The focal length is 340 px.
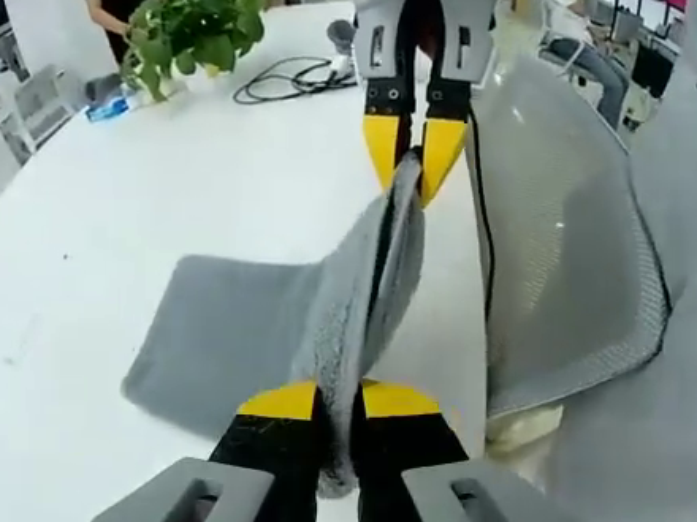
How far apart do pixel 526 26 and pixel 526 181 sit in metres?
5.270

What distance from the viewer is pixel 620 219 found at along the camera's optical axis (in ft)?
0.695

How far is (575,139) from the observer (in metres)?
0.296

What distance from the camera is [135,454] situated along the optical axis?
0.236 meters

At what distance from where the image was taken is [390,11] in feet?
0.503

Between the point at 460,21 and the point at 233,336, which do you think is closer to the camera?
the point at 460,21

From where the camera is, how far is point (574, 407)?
8.20 inches

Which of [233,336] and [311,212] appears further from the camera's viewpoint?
[311,212]

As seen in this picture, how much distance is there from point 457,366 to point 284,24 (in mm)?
1374

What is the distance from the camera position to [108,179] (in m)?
0.510

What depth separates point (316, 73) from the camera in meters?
0.696

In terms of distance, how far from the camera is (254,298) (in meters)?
0.344

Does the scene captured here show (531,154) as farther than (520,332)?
Yes

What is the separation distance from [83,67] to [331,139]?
2941mm

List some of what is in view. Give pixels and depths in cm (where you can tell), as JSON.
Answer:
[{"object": "white table", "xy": [48, 272]}, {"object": "towel", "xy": [252, 328], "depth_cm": 32.1}, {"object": "black cable", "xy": [284, 83]}, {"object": "green plant", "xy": [192, 19], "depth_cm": 50.8}, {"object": "grey mesh chair", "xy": [559, 272]}]

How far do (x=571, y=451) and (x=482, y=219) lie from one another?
0.290 m

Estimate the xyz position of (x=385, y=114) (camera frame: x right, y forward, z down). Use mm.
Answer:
(20, 168, -78)

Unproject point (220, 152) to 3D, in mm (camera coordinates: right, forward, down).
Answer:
(-217, 518, -179)
